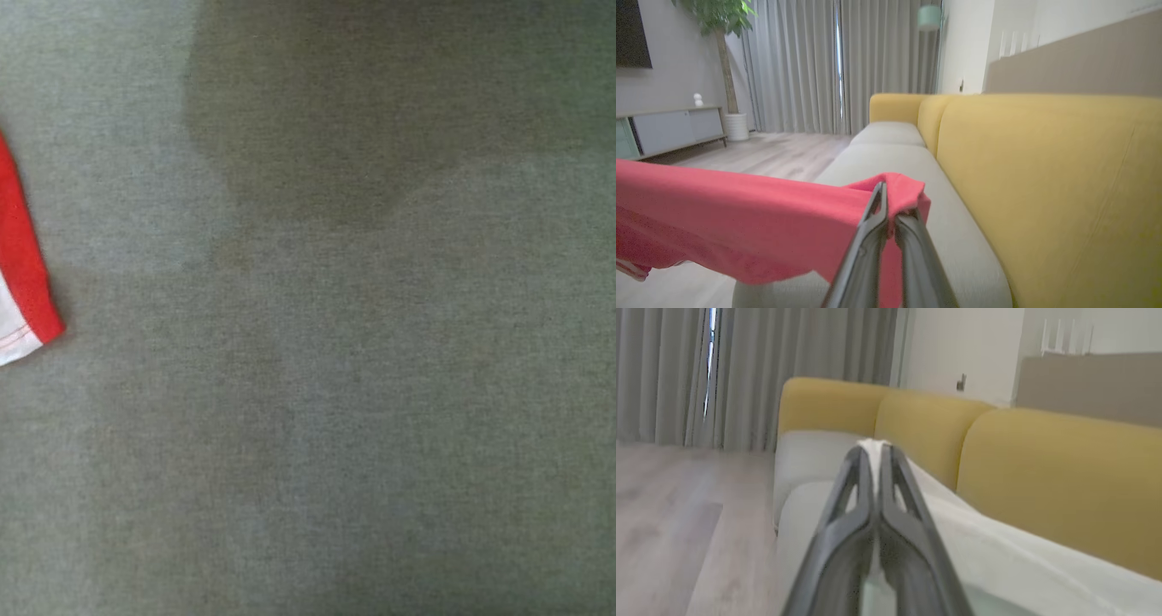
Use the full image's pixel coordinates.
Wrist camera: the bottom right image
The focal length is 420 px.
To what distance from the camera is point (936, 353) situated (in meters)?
2.611

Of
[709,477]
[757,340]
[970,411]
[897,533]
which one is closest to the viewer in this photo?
[897,533]

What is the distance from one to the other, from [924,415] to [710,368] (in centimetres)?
206.1

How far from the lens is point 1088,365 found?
1391 mm

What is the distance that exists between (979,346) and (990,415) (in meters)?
0.769

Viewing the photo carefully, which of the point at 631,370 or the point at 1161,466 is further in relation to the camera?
the point at 631,370

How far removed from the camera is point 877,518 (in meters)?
0.084

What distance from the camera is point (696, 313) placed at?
302.4 cm

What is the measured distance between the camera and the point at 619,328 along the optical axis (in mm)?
2906

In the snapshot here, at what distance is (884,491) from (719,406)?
342.8cm

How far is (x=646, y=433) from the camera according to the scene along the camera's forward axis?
309.6 centimetres

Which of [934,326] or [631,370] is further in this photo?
[631,370]

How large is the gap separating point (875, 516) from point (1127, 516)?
0.896 meters

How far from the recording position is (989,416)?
145.2 centimetres

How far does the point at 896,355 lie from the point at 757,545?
7.226 ft

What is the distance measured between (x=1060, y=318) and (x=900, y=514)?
1.935m

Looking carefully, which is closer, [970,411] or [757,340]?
[970,411]

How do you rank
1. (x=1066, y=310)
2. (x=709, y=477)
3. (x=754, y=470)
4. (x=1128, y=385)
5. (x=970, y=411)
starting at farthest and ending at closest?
(x=754, y=470) → (x=709, y=477) → (x=1066, y=310) → (x=970, y=411) → (x=1128, y=385)

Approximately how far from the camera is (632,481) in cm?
218.7

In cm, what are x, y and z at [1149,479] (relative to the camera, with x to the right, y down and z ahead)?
(49.6, 3.2, 80.6)

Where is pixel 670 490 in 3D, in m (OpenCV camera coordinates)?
(-1.139, 0.149, 2.137)

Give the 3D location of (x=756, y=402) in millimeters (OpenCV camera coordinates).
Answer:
(-1066, -484, 3282)

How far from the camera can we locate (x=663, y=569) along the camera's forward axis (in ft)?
4.512
